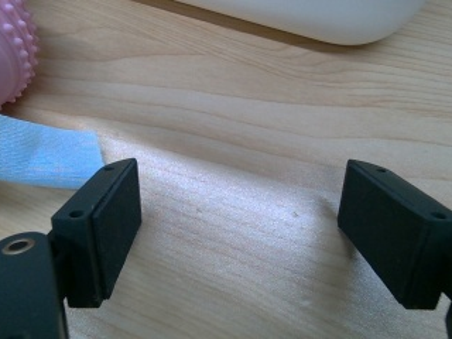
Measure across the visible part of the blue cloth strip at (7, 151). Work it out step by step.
Actual span ≈ 2.0 cm
Edge pixels: (1, 180), (14, 119)
Span in the image = √((14 - 1)² + (180 - 119)²) = 62 px
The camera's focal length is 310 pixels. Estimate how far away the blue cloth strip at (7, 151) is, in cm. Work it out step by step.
Distance from the camera = focal length · actual span / span in the image = 310 · 2.0 / 62 = 10.0 cm
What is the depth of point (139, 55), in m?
0.141
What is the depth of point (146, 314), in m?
0.090
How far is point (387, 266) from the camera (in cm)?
6.6
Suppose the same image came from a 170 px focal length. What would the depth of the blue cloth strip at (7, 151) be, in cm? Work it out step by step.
Distance from the camera = focal length · actual span / span in the image = 170 · 2.0 / 62 = 5.5 cm
